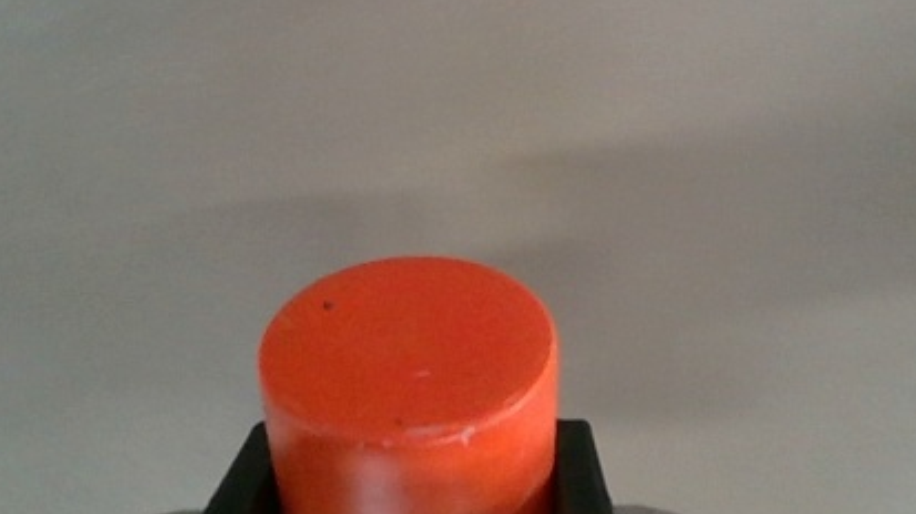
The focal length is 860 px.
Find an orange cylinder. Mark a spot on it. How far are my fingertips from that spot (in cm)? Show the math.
Where the fingertips would meet: pixel (423, 467), depth ≈ 16.4 cm
Orange cylinder: pixel (409, 371), depth ≈ 12.2 cm
Forward = object depth − fingertip depth = 12.2 − 16.4 = -4.2 cm
Right of the fingertips ≈ 0.1 cm
Down from the fingertips ≈ -3.0 cm
Distance = √(forward² + right² + down²) = √((-4.2)² + 0.1² + (-3.0)²) = 5.2 cm
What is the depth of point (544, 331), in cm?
12.8
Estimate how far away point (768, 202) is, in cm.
19.6
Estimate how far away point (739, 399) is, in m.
0.223
